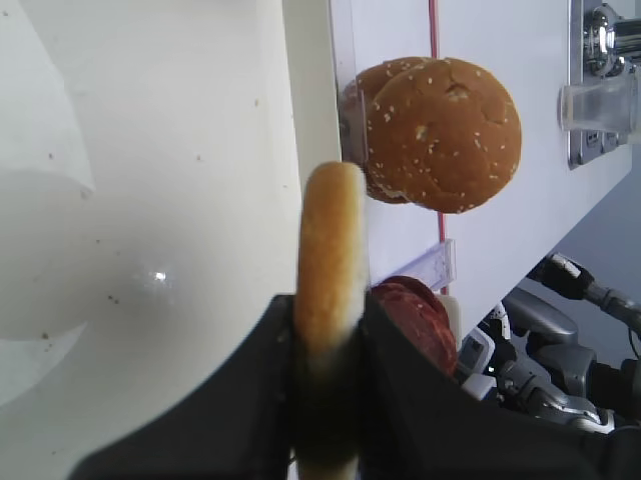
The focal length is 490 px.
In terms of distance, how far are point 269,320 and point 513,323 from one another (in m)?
1.139

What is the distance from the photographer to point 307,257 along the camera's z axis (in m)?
0.102

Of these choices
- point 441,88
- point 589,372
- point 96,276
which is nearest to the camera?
point 96,276

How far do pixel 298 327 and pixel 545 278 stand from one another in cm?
126.7

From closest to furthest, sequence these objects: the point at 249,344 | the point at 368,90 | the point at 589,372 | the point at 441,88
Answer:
the point at 249,344 → the point at 441,88 → the point at 368,90 → the point at 589,372

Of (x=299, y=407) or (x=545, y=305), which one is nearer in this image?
(x=299, y=407)

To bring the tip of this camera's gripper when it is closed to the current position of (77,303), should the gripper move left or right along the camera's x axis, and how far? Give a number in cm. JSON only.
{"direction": "left", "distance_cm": 8.9}

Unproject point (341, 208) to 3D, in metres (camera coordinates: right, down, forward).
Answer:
(0.004, -0.002, 0.105)

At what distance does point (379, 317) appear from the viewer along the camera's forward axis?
0.334 ft

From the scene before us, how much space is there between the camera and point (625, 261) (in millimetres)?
1602

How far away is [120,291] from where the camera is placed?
0.192 m

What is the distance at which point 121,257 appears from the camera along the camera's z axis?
0.191m

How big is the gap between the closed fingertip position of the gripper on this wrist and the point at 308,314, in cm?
2.5

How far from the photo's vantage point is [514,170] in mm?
273

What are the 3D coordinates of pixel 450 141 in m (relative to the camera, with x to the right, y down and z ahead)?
(0.067, -0.039, 0.257)

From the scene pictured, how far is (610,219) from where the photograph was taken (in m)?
1.600

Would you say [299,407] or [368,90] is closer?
[299,407]

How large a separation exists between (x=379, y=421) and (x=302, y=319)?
27mm

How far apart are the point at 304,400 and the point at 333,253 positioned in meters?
0.029

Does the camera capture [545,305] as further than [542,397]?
Yes

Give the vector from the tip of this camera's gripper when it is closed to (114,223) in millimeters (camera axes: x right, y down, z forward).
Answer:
(-80, -25, 67)

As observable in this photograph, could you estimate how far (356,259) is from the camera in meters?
0.101

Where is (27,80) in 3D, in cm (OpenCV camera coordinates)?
(-9.7, -4.5, 16.3)

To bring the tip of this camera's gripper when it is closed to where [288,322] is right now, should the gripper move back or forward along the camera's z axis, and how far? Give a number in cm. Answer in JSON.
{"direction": "back", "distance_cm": 2.1}

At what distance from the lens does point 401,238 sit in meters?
0.378

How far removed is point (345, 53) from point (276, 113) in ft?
0.159

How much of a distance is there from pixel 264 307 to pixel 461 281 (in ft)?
0.919
